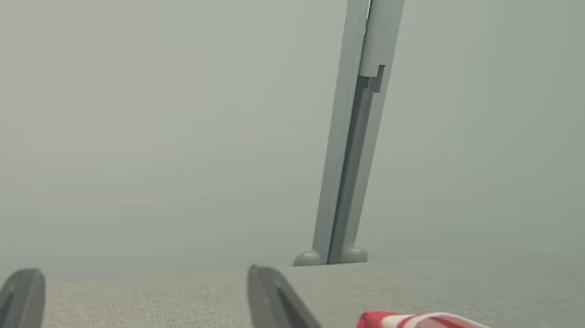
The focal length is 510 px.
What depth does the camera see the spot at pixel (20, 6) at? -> 555 millimeters
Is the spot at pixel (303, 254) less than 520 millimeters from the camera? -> no
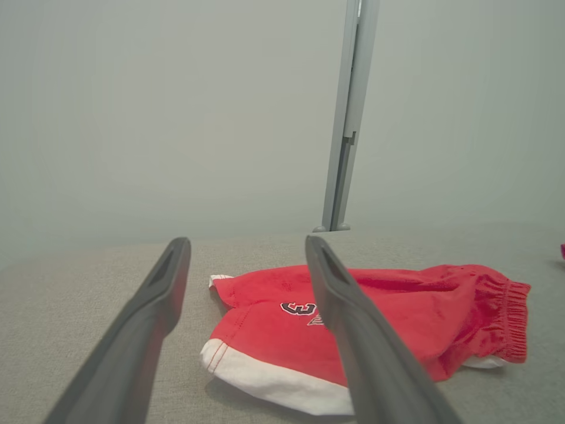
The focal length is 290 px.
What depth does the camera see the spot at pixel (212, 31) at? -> 613 millimeters
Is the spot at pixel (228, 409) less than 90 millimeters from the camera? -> no
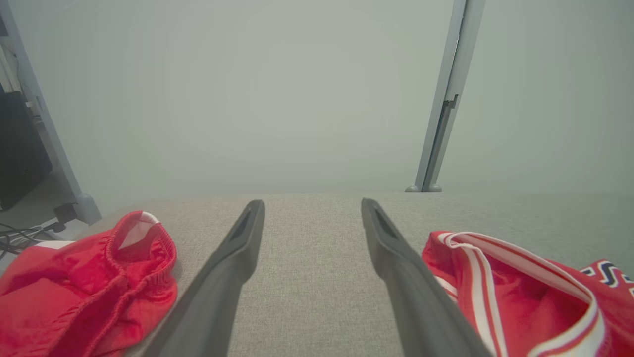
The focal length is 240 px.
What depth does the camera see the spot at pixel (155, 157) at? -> 640 millimeters
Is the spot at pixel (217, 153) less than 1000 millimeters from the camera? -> yes
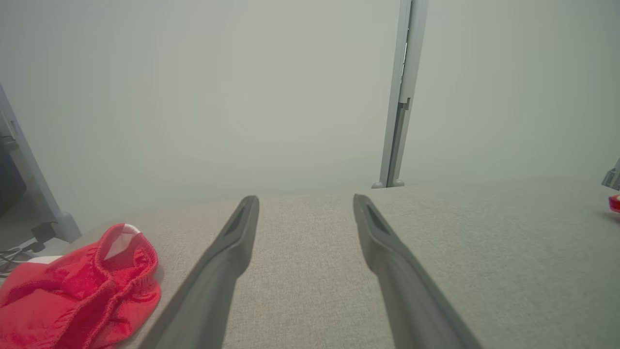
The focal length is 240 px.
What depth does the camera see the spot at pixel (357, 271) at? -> 269 millimeters
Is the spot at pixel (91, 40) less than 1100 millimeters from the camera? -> yes
